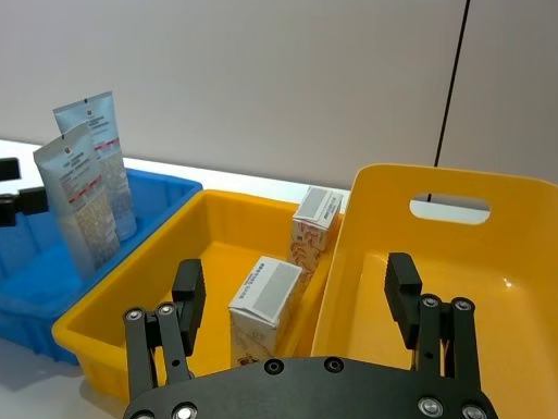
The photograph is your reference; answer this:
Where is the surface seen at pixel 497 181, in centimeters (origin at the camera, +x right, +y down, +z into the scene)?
(21.9, -2.8, 42.9)

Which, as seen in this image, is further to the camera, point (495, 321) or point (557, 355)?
point (495, 321)

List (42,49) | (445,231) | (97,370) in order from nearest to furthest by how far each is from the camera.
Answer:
(97,370) → (445,231) → (42,49)

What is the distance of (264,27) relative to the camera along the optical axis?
0.573 meters

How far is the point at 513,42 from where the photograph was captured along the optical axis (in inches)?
19.53

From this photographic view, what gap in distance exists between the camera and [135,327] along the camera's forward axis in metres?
0.148

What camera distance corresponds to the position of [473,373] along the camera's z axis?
13.1 centimetres

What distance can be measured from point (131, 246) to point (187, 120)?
12.92 inches

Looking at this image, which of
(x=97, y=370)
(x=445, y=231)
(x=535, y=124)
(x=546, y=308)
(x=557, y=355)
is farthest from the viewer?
(x=535, y=124)

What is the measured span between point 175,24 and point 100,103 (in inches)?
7.98

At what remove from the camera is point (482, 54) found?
1.679 ft

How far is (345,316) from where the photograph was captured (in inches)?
15.92

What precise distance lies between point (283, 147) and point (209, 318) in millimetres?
320

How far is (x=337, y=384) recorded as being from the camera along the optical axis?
113 mm

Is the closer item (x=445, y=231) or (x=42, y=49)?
(x=445, y=231)

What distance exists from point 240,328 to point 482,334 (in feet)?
0.806

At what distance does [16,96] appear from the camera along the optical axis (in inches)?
30.09

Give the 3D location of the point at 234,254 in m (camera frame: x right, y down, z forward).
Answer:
(-0.053, 0.053, 0.508)

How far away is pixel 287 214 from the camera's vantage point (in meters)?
0.468

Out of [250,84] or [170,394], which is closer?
[170,394]

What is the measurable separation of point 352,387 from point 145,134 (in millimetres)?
683

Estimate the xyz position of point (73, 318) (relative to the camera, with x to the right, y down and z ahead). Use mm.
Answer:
(-160, 85, 328)

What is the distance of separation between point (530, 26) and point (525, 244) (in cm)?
24.6
